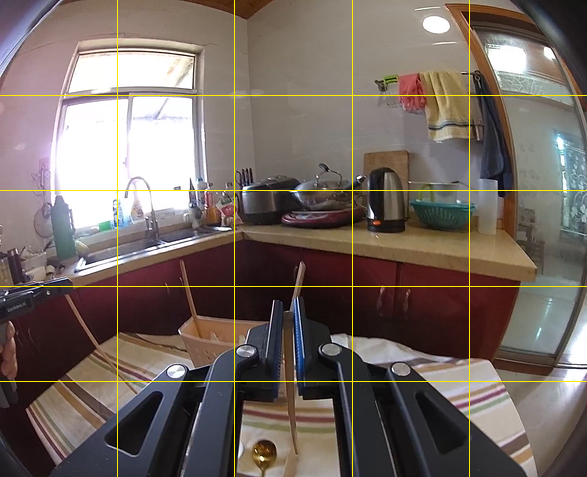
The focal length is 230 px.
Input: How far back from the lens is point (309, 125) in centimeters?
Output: about 129.2 cm
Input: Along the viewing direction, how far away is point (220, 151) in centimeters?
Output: about 150.3 cm
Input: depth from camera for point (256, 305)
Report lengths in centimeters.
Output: about 112.6 cm
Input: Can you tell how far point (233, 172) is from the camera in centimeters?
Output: about 161.2 cm
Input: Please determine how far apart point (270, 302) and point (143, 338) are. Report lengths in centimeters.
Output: about 60.8 cm
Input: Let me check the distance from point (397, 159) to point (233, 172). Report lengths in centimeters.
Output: about 117.2 cm
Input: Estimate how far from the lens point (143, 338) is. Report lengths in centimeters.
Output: about 53.5 cm
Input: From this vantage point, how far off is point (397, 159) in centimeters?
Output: about 94.9 cm
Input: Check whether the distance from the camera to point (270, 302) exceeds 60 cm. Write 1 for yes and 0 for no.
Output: 1
